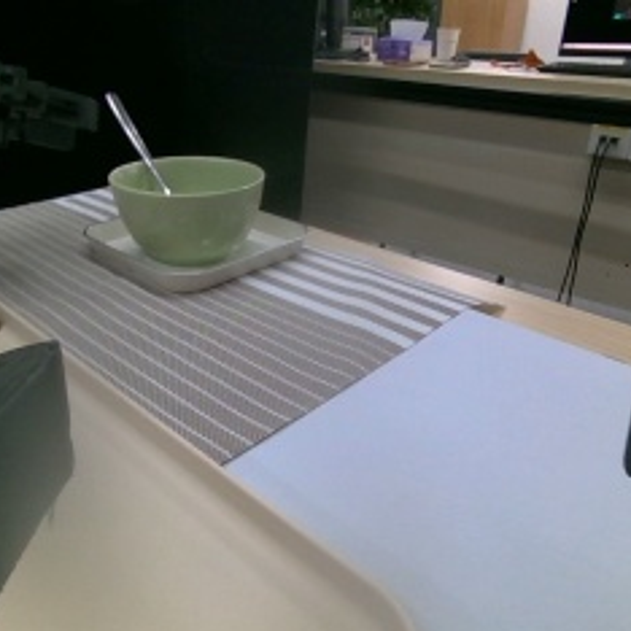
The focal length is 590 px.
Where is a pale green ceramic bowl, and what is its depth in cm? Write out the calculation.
Location: (190, 225)
Edges: (119, 211), (257, 211)
Apparent span = 257 - 119 = 138 px
Actual span ≈ 10.0 cm
Depth = focal length * actual span / apparent span = 590 * 10.0 / 138 = 42.8 cm
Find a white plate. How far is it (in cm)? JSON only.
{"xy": [265, 249], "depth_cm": 48.8}
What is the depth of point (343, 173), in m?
1.718
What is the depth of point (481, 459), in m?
0.266
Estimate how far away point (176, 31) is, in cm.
103.2
